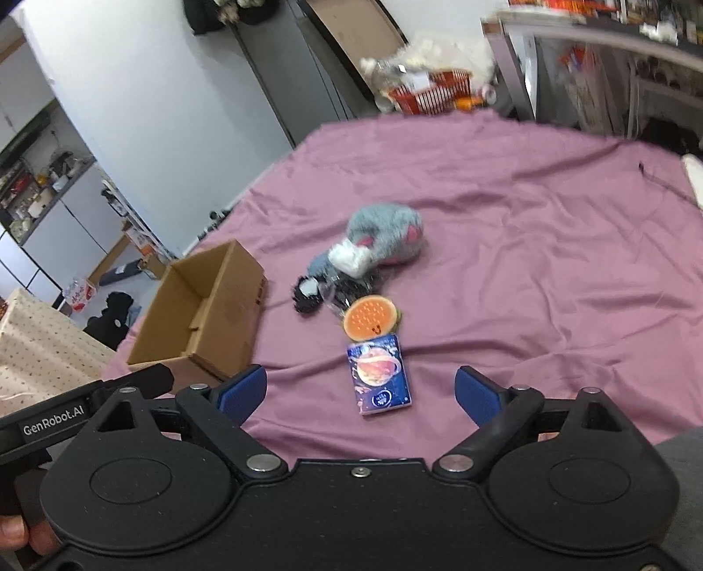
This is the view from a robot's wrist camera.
- Quick one: depth of the purple bedsheet located at (527, 264)?
- ~34.8 centimetres
- What is the direct line distance between the blue tissue pack located at (380, 380) and the purple bedsheet located at (527, 264)?
- ~21.5 centimetres
- How far off is the blue tissue pack located at (380, 380) from whoever took this picture?
- ~30.2 centimetres
- Work out how far the spot at pixel (606, 309) is from the grey plush located at (387, 235).
- ~26.2 centimetres
